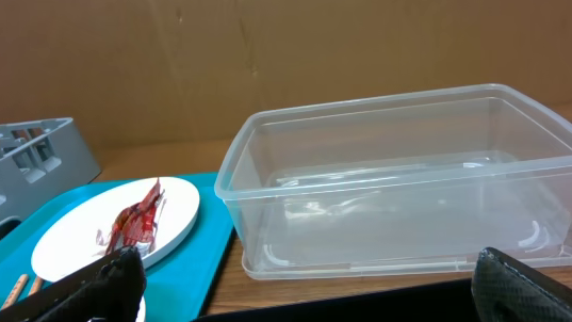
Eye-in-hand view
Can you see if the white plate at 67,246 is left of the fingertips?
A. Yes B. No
A
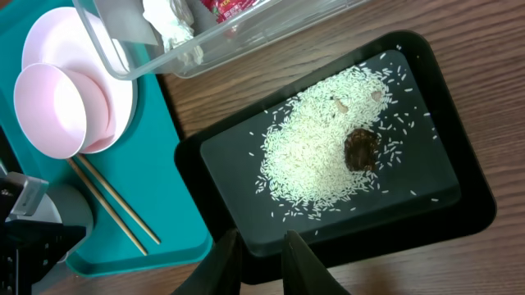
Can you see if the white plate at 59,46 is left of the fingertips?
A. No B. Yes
B
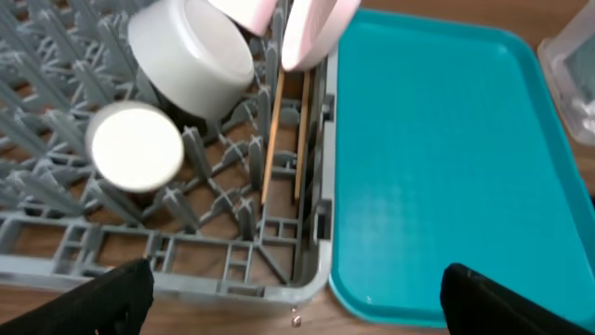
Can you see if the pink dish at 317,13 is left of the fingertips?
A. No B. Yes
A
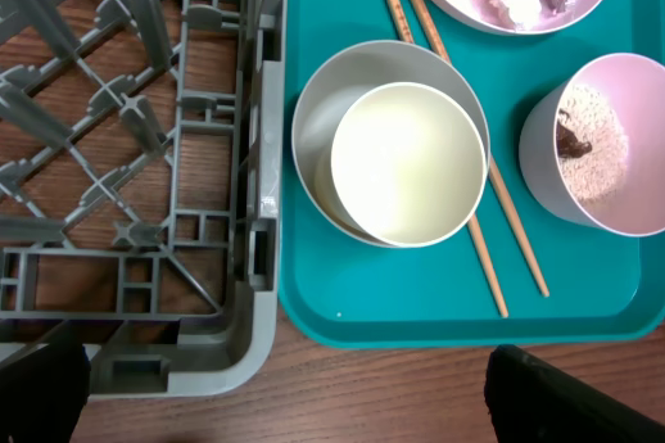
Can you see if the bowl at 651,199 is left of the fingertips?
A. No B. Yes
A
